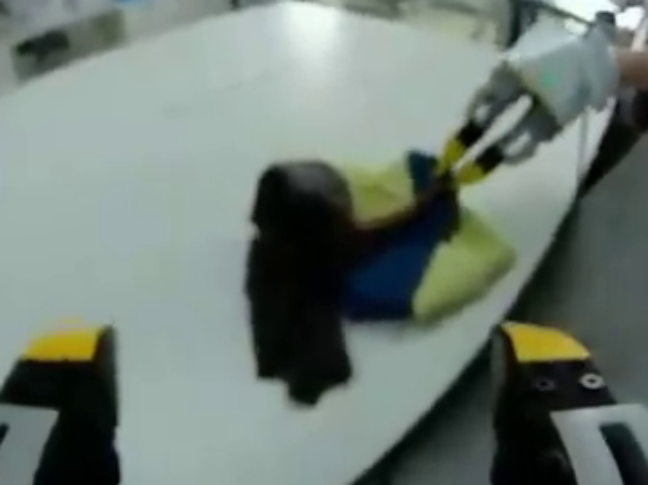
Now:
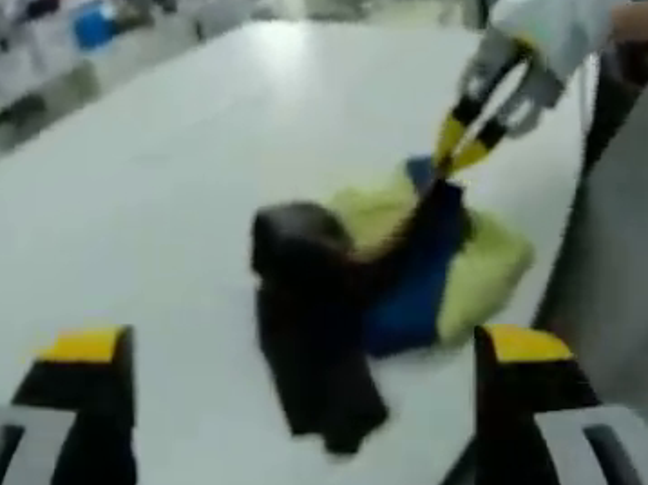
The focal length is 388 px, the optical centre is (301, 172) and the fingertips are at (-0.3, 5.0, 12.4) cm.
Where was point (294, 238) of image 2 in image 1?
[311, 193]
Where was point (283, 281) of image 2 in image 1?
[286, 235]
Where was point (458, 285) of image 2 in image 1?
[440, 271]
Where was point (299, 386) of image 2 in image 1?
[276, 335]
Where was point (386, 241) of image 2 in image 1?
[381, 220]
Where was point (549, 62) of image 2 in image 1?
[552, 109]
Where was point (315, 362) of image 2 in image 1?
[295, 316]
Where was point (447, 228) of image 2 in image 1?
[437, 220]
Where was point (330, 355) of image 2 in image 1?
[309, 311]
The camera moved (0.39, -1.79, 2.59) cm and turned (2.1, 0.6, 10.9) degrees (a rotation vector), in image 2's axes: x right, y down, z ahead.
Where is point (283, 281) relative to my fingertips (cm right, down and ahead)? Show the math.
Match in image 1: (286, 235)
Lens distortion: too large to triangulate
Depth by eye ≈ 29.0 cm
Right of the camera ≈ -1.4 cm
Down from the camera ≈ 8.4 cm
From the fingertips = (right, down, depth) − fingertips = (-1.4, 8.4, 29.0) − (-0.3, 5.0, 12.4) = (-1.1, 3.4, 16.6) cm
Would the fingertips close on that exact spot? no
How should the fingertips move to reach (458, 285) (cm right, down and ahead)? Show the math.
Match in image 1: (440, 271)
Lens distortion: too large to triangulate
Depth by eye ≈ 27.8 cm
Right of the camera ≈ 12.4 cm
Down from the camera ≈ 8.9 cm
From the fingertips = (right, down, depth) − fingertips = (12.4, 8.9, 27.8) − (-0.3, 5.0, 12.4) = (12.7, 3.9, 15.4) cm
Would the fingertips close on that exact spot? no
